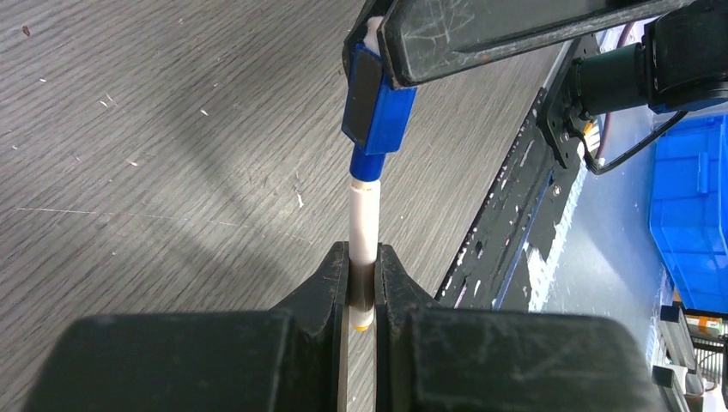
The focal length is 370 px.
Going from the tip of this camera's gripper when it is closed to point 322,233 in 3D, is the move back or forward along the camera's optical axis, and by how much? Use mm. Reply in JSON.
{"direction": "forward", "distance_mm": 38}

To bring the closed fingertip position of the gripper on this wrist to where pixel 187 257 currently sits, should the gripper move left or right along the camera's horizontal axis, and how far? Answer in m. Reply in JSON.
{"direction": "left", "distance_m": 0.067}

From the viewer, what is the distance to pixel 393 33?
7.6 centimetres

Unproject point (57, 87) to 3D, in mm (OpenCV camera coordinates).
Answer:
(-101, -40, 121)

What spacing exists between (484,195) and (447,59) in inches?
8.76

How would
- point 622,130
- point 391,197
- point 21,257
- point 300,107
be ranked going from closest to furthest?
point 21,257 → point 300,107 → point 391,197 → point 622,130

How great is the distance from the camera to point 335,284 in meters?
0.098

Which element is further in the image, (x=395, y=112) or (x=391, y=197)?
(x=391, y=197)

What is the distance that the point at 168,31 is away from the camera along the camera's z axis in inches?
5.68

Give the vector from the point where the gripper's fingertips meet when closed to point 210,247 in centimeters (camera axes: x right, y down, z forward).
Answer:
(-6.0, -0.2, 0.2)

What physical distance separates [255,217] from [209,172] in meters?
0.027

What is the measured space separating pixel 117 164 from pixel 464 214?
8.39 inches

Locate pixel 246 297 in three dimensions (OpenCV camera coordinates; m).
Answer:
(-0.051, 0.039, 0.160)

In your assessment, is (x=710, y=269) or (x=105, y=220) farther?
(x=710, y=269)

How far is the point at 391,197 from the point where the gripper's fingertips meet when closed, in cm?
7.8

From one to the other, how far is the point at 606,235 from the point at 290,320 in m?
0.530

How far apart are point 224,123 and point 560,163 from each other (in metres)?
0.340

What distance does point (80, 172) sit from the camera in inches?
4.89

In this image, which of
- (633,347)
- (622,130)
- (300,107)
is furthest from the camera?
(622,130)

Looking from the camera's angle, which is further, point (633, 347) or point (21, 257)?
point (21, 257)

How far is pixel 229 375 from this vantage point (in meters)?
0.032

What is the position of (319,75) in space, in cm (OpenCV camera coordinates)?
(-2.3, -6.9, 19.1)

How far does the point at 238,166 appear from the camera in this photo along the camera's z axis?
0.161 metres

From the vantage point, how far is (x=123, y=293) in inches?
5.15

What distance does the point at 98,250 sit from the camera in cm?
12.6

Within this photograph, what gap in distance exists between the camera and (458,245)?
0.864 feet

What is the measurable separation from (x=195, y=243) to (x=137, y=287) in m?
0.025
